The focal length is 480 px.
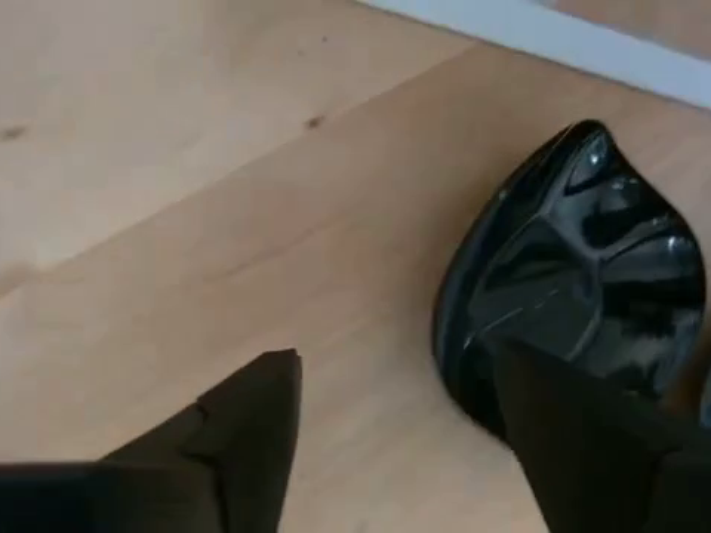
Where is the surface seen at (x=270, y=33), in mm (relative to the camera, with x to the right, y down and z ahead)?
(-24, -67, 137)

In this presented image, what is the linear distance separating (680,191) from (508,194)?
0.080 metres

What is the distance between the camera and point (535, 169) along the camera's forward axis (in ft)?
0.433

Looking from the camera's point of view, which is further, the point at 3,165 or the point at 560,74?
the point at 560,74

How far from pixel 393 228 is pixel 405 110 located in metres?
0.036

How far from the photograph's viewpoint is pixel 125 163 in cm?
13.5

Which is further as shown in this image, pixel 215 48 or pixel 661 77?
pixel 661 77

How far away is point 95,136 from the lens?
0.436 feet

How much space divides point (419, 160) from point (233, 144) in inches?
2.23

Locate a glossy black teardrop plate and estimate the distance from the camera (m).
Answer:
(568, 276), 0.138 m

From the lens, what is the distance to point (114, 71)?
13.2 cm

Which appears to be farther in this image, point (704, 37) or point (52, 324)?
point (704, 37)

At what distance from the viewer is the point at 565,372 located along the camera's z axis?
0.085 metres

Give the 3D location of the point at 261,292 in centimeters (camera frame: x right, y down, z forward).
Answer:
(-2.9, 0.8, 14.7)

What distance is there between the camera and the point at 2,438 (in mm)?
140

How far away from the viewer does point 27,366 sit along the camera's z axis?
0.453 ft

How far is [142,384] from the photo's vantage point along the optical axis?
0.145m

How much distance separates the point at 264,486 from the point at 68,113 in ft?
0.377
